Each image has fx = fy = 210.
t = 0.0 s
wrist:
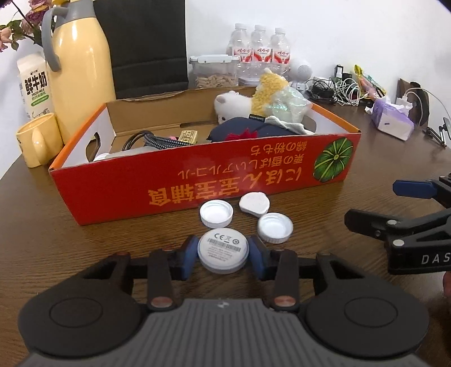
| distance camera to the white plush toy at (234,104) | 33.3 cm |
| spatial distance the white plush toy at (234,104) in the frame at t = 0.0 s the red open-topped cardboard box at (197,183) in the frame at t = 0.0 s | 20.4 cm |
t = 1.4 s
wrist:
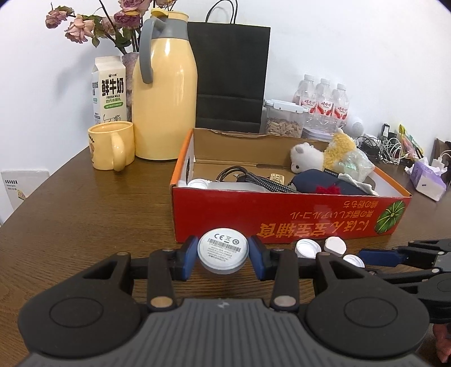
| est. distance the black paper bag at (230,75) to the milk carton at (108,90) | 30.1 cm |
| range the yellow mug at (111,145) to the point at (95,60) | 26.8 cm |
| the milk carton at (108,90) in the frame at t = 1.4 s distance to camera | 40.3 cm |
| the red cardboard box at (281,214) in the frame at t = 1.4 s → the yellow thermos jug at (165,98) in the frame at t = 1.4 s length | 30.0 cm |
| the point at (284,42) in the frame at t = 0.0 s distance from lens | 51.5 cm |
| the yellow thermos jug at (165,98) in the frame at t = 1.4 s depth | 36.0 cm |
